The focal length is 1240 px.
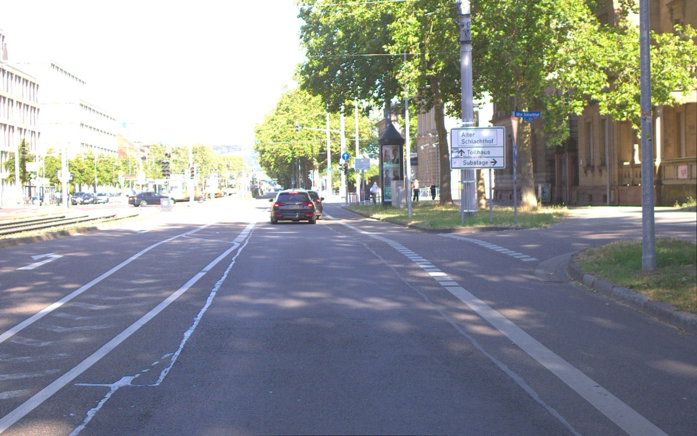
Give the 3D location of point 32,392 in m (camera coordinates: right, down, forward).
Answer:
(-2.33, 1.31, 9.22)

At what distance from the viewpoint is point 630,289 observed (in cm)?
1607

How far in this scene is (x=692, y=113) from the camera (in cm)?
5150

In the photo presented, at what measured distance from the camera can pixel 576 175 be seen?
6396cm

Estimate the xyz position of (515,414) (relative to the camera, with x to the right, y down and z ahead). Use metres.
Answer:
(1.19, 1.40, 8.71)

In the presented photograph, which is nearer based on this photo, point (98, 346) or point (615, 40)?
point (98, 346)

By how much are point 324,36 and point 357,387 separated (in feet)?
175

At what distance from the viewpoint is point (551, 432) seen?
804 centimetres

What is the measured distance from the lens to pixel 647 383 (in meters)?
9.98

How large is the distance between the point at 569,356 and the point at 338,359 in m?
2.16

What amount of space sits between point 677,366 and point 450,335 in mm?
2546

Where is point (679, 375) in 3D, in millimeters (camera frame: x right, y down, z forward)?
(2794, 1344, 10423)

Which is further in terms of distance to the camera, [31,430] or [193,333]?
[193,333]

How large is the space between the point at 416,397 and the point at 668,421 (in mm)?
1818

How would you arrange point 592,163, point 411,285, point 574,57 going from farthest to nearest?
point 592,163 > point 574,57 > point 411,285

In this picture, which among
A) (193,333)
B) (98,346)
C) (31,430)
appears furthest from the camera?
(193,333)

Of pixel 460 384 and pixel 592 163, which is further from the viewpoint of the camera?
pixel 592 163

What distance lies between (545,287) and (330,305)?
3668 mm

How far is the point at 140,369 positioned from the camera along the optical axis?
10282 mm

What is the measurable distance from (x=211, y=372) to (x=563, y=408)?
2983 millimetres

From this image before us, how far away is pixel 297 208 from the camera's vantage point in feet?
167

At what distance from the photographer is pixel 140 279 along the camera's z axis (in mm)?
19072

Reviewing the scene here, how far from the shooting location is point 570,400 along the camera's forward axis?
361 inches
